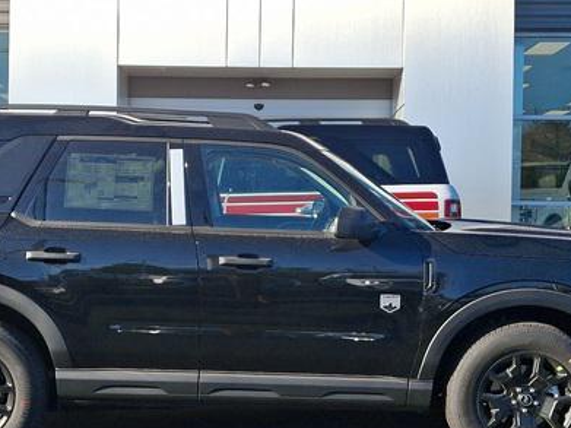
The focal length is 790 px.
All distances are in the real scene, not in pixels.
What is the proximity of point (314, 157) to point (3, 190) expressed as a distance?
181 centimetres

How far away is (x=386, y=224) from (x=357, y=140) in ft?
12.0

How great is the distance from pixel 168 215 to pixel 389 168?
4.03 m

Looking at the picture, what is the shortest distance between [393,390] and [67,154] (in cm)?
231

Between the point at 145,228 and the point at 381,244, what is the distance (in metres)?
1.34

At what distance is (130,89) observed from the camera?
12141 millimetres

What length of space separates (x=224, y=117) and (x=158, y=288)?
1.19 meters

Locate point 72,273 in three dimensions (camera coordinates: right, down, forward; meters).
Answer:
(-1.19, 0.33, 4.32)

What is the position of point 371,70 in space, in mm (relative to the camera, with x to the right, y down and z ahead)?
(1239, -2069, 11649)

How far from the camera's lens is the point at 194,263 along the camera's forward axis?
436 centimetres

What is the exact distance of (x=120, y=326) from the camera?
4349 mm

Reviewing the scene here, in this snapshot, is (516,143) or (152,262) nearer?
(152,262)

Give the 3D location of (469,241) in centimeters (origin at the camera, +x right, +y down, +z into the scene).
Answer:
(104, 16, 455)

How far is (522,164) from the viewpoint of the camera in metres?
12.6

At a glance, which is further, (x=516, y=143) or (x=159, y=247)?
(x=516, y=143)

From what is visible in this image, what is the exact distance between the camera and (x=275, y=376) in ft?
14.4

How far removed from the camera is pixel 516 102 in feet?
41.9

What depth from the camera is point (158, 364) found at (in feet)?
14.4

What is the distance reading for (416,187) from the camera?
794 centimetres

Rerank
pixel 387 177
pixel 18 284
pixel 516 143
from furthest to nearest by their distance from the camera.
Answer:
pixel 516 143
pixel 387 177
pixel 18 284

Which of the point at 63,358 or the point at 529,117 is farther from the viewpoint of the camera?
the point at 529,117

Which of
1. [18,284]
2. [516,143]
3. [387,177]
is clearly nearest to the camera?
[18,284]

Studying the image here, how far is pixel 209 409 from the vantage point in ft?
18.6
